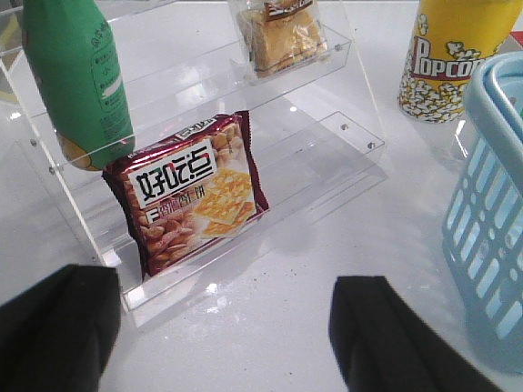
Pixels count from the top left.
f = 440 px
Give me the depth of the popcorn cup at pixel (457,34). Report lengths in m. 0.501 meters, roughly.
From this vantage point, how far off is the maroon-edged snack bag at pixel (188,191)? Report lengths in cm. Roughly 40.0 centimeters from the viewpoint.
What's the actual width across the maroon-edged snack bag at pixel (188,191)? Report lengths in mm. About 134 millimeters.
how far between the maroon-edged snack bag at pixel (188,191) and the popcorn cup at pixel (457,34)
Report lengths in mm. My estimate is 353 millimeters.
